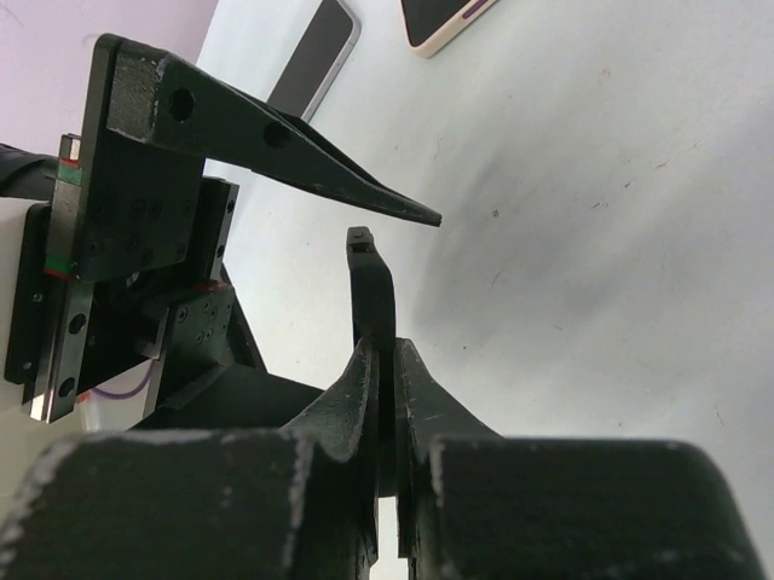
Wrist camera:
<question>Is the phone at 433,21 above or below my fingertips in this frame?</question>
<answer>Above</answer>
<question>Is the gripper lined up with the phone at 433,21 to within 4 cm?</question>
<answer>Yes</answer>
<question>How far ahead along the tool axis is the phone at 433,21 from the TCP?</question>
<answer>9.7 in</answer>
